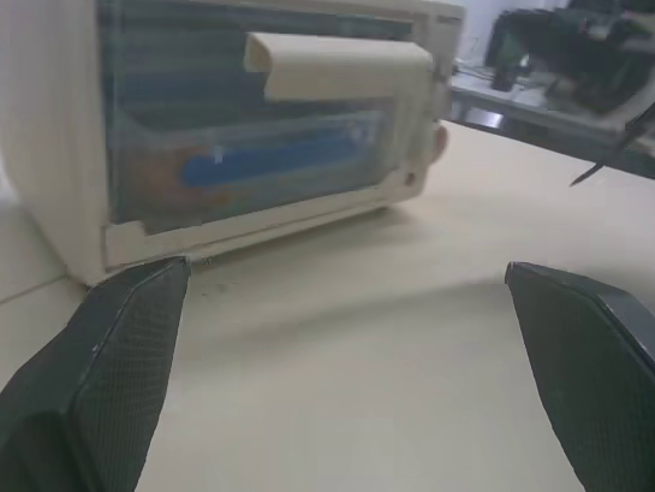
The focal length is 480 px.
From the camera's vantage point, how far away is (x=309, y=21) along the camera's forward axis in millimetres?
278

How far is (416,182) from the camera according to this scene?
0.422m

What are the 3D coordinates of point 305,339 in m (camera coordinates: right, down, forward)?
(-0.012, 0.054, 0.272)

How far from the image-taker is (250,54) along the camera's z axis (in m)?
0.262

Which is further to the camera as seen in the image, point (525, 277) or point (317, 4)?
point (317, 4)

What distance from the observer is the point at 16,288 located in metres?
0.272

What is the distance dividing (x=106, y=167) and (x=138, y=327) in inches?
7.75

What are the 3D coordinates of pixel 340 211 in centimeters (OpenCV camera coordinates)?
(1.1, -2.8, 38.6)

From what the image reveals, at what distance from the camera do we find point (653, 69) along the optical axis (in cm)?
28.8

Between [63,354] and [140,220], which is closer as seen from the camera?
[63,354]

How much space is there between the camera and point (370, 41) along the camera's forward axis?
0.307 m

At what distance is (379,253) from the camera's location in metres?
0.372

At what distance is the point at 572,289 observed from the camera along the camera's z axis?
3.17 inches

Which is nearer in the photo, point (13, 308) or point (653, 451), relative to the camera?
point (653, 451)

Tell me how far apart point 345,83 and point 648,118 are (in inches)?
7.59

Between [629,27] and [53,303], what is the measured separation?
0.377 meters

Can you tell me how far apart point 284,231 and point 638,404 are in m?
0.298
